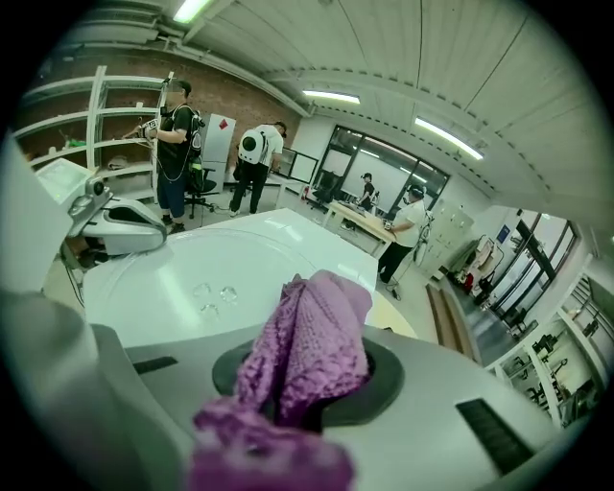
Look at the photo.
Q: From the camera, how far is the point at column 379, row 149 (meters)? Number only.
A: 3.43
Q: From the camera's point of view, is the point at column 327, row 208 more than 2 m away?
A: Yes
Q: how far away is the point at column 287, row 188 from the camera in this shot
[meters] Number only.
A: 4.81
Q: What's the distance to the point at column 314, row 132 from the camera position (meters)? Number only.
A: 3.90
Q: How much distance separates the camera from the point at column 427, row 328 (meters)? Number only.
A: 1.76
